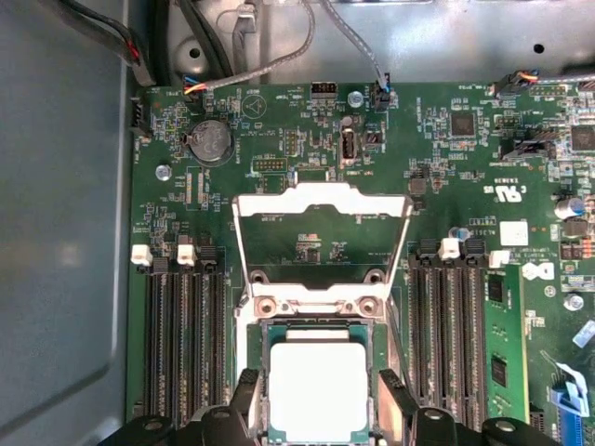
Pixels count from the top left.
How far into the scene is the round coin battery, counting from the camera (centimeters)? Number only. 17.5
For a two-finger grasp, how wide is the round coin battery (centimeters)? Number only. 2.2
